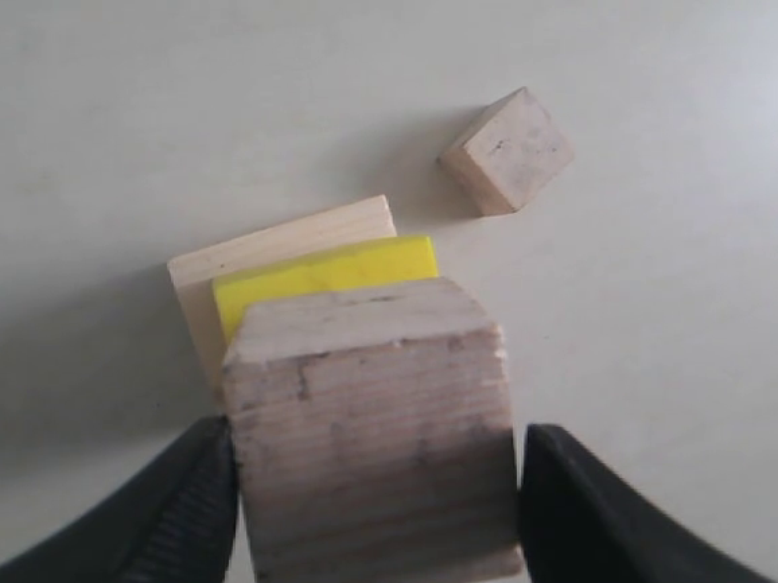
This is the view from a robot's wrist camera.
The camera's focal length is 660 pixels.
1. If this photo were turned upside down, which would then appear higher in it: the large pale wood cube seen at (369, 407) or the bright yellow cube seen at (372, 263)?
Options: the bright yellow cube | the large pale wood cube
the large pale wood cube
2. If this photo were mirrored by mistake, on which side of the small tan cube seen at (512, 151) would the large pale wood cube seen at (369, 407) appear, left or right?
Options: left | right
right
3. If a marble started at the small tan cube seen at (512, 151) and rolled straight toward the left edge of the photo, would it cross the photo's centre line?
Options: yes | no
yes
